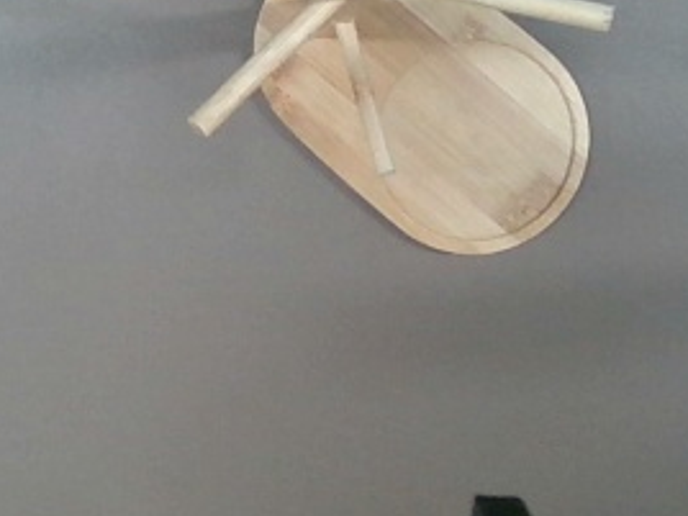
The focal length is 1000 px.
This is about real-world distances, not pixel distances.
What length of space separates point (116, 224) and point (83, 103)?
7.6 centimetres

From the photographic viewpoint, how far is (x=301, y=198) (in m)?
0.608

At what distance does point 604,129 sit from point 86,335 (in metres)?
0.341

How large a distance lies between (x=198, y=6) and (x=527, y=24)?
198 mm

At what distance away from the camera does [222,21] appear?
58.7cm

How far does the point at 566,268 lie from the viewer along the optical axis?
0.631 metres

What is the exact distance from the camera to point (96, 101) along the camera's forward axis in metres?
0.586

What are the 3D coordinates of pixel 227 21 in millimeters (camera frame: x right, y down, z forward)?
(-71, -142, 587)

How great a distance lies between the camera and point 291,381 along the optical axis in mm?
624

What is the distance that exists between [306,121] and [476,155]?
0.339ft

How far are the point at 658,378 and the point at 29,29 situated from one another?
0.442m

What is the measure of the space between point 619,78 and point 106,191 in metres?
0.319

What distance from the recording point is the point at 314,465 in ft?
2.080

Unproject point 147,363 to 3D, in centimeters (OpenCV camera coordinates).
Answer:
(-12.3, 6.5, 61.4)

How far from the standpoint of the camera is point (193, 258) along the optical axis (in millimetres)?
607

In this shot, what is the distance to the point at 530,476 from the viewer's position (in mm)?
649

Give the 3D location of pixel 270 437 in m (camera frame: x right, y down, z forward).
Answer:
(-0.047, 0.111, 0.628)

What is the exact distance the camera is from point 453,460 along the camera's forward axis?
0.642 metres
